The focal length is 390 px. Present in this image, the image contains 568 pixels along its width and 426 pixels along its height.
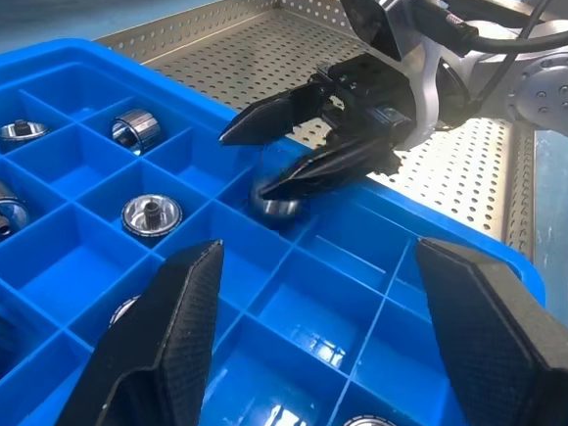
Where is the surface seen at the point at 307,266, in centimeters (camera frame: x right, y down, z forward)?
(1.3, 3.0, 21.5)

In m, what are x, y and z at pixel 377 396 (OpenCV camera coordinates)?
(0.040, 0.078, 0.163)

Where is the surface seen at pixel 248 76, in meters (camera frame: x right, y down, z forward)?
(-0.041, -0.156, 0.441)

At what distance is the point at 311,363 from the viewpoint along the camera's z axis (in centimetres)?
17.3

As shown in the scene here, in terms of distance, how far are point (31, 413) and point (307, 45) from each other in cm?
51.6

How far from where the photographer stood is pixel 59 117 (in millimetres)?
253

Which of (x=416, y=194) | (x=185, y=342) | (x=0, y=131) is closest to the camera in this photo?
(x=185, y=342)

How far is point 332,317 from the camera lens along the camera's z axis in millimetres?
223

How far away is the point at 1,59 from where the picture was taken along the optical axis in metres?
0.253

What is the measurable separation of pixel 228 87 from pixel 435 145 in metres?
0.230

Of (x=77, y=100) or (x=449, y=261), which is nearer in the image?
(x=449, y=261)

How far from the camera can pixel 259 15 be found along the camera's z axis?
58.6cm

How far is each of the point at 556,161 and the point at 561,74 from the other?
0.269 meters

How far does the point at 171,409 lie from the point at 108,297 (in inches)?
5.06

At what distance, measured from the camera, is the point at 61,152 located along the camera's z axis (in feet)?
0.815

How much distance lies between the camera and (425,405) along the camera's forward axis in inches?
7.75

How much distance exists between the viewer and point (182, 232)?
0.210 m

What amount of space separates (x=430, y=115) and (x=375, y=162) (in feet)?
0.132

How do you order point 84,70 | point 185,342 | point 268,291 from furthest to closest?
1. point 84,70
2. point 268,291
3. point 185,342

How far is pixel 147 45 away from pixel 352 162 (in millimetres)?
313

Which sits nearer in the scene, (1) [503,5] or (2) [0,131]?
(2) [0,131]

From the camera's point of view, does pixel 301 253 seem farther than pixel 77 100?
No

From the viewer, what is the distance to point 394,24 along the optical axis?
0.178 m
